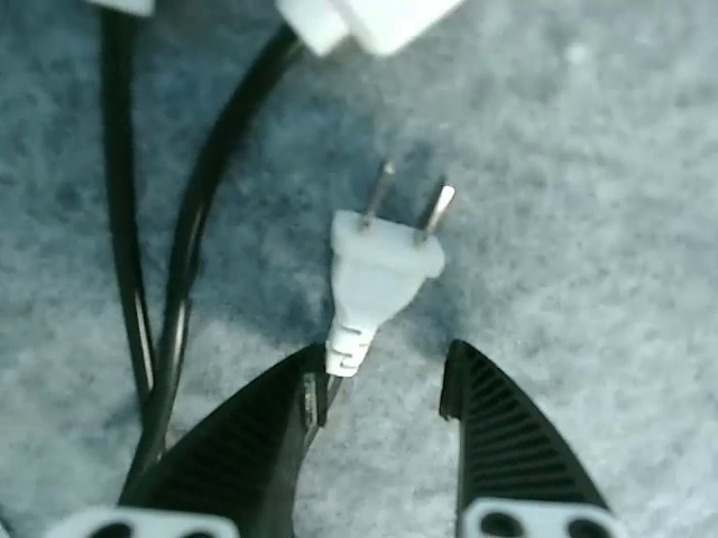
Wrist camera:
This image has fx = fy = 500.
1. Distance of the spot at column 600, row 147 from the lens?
4.4 in
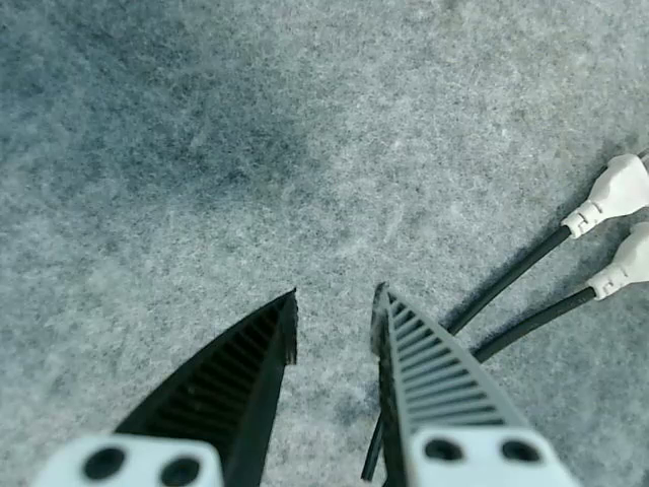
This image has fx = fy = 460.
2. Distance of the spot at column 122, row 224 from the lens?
8.6 in
